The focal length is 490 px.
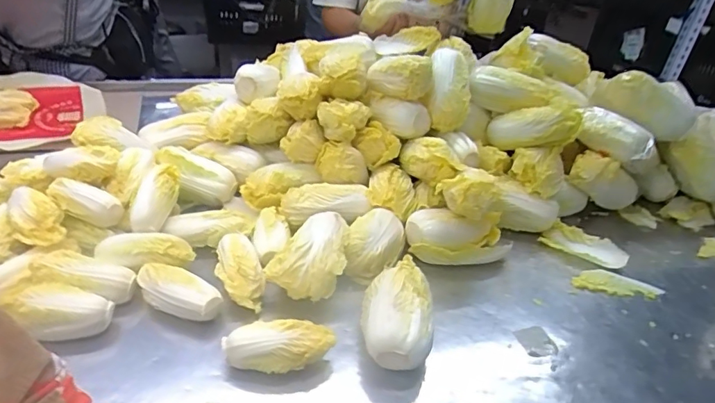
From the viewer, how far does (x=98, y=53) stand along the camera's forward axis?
1.177 meters

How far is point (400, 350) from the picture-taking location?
1.707 feet

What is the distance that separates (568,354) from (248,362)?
370 mm

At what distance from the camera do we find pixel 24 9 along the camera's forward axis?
1059 millimetres

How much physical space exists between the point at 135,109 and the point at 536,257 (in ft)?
3.059

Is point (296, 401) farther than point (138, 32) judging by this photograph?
No

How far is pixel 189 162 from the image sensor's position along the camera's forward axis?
30.02 inches

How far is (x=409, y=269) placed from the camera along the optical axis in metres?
0.606

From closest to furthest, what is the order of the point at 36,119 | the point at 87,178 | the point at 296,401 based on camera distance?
the point at 296,401 → the point at 87,178 → the point at 36,119

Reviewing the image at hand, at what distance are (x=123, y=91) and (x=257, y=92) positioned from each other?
461 millimetres

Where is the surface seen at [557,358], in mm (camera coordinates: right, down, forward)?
(237, 187, 586)

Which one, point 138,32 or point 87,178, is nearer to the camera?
point 87,178

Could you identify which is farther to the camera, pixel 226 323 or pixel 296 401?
pixel 226 323

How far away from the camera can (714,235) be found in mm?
838

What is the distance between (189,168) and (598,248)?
0.642 metres

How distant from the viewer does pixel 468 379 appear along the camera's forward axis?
604mm

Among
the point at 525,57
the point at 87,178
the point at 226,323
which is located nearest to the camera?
the point at 226,323

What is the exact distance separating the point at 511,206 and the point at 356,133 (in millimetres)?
271

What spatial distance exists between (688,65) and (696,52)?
0.158 ft

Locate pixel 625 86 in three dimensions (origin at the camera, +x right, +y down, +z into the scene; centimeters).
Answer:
(44.0, -18.9, 81.0)

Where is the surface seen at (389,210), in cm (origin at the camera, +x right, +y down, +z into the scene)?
(4.7, 1.3, 73.9)

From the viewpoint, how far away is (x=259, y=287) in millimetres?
612

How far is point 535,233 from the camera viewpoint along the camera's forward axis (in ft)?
2.625
